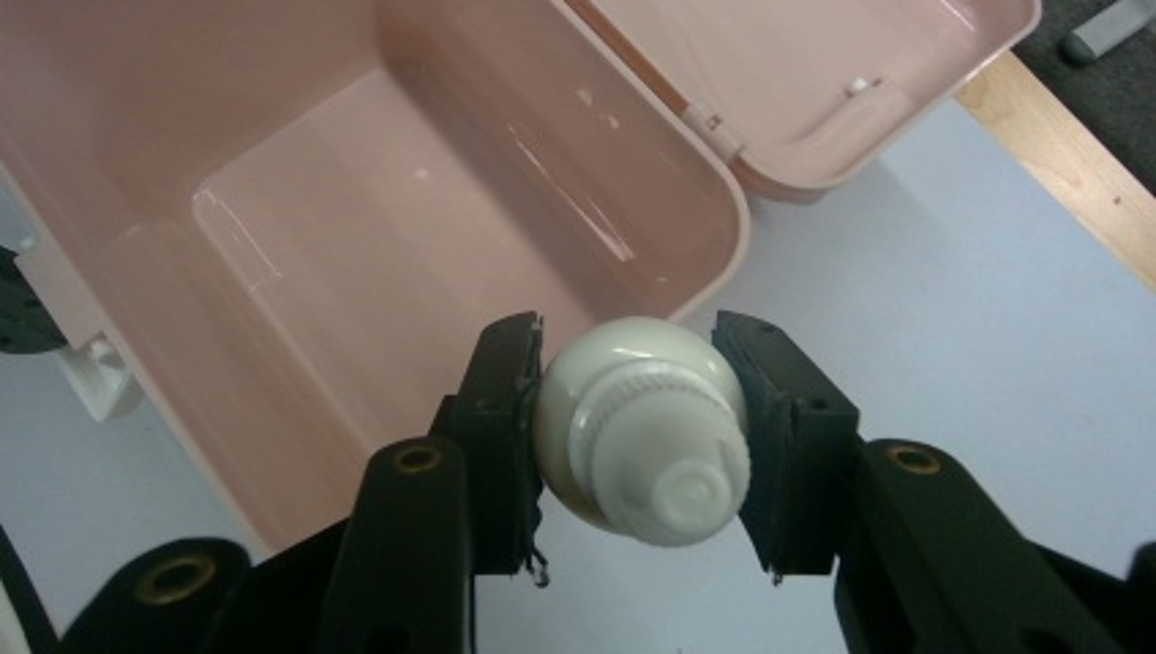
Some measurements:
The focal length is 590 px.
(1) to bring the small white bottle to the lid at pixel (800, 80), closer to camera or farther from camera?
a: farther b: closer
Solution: a: farther
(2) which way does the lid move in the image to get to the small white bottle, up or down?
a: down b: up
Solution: a: down
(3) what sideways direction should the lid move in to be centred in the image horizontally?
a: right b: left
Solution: b: left
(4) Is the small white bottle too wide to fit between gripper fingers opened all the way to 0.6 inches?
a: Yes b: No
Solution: a: Yes
